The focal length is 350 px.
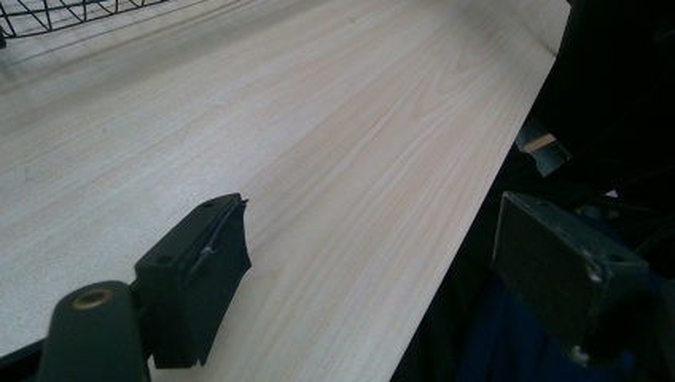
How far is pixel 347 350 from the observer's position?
5.92 inches

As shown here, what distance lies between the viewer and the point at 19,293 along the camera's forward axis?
4.31 inches

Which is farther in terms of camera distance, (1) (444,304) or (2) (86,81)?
(1) (444,304)

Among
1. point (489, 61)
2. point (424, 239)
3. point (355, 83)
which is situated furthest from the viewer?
point (489, 61)

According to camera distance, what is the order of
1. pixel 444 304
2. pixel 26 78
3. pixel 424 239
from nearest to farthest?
pixel 26 78 → pixel 424 239 → pixel 444 304

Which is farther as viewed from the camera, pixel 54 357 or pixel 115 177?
pixel 115 177

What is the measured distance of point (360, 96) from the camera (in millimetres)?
216

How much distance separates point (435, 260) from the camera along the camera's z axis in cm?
19.2

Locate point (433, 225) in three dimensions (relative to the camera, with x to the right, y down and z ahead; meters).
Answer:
(0.056, 0.020, 0.202)

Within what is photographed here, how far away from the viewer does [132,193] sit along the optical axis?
0.445 ft

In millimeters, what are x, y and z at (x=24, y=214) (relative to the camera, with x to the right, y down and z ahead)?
(-108, 8, 118)

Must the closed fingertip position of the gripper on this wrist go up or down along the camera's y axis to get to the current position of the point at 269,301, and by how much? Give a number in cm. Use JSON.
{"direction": "down", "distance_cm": 3.8}

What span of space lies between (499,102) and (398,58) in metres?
0.103

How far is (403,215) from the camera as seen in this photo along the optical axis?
19.5 centimetres

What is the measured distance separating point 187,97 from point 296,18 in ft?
0.317

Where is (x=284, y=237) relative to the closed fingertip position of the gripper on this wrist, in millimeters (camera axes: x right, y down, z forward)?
(-34, 14, 44)

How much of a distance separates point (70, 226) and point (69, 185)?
0.016 metres

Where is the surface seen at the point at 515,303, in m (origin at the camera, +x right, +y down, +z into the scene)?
(0.132, 0.083, 0.256)

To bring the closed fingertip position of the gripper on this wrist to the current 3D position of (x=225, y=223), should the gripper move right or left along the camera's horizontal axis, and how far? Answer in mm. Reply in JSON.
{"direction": "left", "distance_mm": 39}

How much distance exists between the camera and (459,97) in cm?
26.6

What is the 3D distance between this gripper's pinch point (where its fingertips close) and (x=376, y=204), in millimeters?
76

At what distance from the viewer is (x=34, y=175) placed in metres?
0.123

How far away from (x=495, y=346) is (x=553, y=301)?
0.199 meters

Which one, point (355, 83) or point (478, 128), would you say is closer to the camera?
point (355, 83)

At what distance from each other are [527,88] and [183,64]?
11.86 inches

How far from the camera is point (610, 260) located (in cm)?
6.5

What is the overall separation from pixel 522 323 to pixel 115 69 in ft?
0.963
